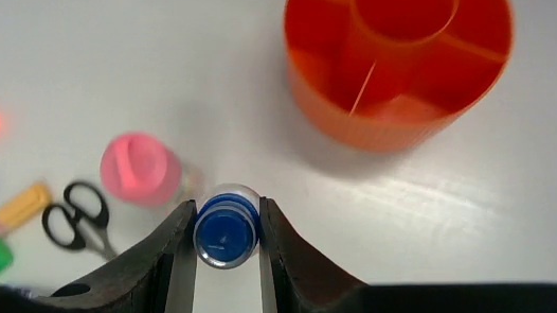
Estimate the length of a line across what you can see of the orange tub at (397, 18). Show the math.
True size ≈ 15.2 cm
Opposite edges: (288, 49), (512, 27)
Size in the image = sqrt((512 - 288)^2 + (49 - 27)^2) = 225 px
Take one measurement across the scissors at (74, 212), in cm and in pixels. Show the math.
True size ≈ 5.9 cm
Opposite edges: (69, 184), (81, 250)
Size in the image = sqrt((81 - 69)^2 + (250 - 184)^2) = 67 px
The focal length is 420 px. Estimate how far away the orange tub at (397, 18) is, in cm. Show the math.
Depth = focal length * true size / size in the image = 420 * 15.2 / 225 = 28.4 cm
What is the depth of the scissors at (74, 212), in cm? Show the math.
Depth = focal length * true size / size in the image = 420 * 5.9 / 67 = 37.0 cm
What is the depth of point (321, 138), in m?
0.36
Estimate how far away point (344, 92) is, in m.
0.34
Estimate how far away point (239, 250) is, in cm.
12.5
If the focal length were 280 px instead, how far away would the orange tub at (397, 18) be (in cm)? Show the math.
Depth = focal length * true size / size in the image = 280 * 15.2 / 225 = 18.9 cm
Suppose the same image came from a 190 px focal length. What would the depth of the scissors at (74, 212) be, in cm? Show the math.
Depth = focal length * true size / size in the image = 190 * 5.9 / 67 = 16.7 cm
